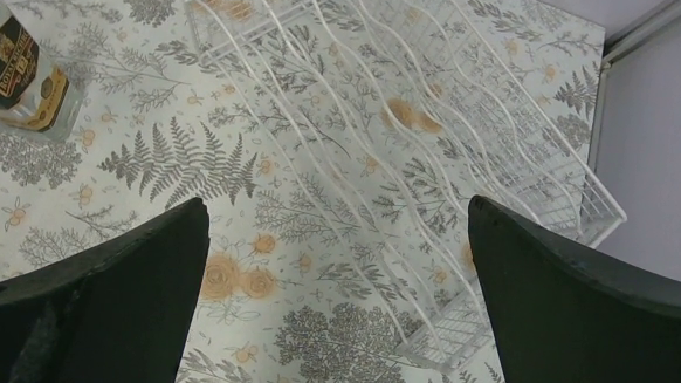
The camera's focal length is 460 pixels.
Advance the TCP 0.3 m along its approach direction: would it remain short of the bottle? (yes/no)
no
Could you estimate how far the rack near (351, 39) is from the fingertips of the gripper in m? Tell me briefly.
Looks like 0.43 m.
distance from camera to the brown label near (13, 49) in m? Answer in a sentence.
The brown label near (13, 49) sits about 0.34 m away.
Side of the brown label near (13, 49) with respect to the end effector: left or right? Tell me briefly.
The brown label near (13, 49)? left.
